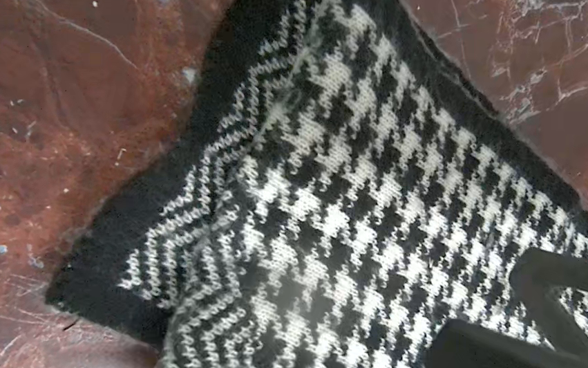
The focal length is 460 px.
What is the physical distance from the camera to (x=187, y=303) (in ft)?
0.613

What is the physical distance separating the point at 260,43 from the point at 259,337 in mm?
122

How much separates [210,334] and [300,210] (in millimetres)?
65

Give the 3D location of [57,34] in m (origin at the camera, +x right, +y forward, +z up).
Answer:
(-0.090, 0.191, 0.053)

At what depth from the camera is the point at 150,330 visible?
19.5 centimetres

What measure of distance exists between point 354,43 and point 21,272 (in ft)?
0.524

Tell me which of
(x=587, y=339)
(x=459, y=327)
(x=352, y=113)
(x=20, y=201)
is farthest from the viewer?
(x=352, y=113)

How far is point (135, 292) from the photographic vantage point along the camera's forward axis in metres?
0.193

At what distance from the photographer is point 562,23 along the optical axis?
320 mm

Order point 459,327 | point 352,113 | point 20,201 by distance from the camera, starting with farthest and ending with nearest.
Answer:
point 352,113 → point 20,201 → point 459,327

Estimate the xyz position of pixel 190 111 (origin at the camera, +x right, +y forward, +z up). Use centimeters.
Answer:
(-4.5, 21.3, 2.9)

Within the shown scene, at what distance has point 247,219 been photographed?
20.1 cm

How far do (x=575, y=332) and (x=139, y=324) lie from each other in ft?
0.555

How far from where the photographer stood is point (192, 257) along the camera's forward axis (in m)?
0.200

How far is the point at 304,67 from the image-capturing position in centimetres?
20.0

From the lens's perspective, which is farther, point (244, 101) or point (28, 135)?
point (244, 101)

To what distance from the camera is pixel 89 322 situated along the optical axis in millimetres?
196

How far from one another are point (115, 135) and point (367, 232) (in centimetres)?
12.2

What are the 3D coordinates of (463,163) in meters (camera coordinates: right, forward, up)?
(0.094, 0.253, 0.010)

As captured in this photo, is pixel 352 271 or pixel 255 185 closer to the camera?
pixel 255 185

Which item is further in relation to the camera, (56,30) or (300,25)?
(300,25)

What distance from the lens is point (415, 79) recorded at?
0.230 m

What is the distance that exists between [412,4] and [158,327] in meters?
0.206
